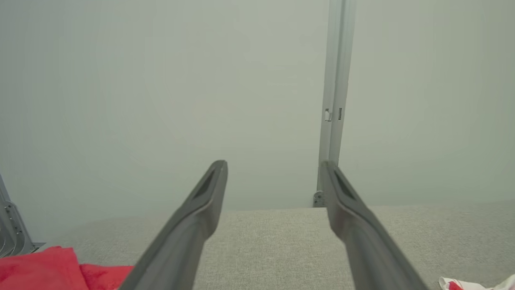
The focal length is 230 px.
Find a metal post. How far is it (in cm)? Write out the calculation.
Location: (335, 87)
Opposite edges: (324, 78), (347, 80)
Size in pixels = √((347 - 324)² + (80 - 78)²) = 23 px
True size ≈ 6.7 cm
Depth = focal length × true size / size in pixels = 230 × 6.7 / 23 = 67.0 cm
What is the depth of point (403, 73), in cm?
64.3
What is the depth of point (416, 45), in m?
0.618
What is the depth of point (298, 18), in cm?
57.7
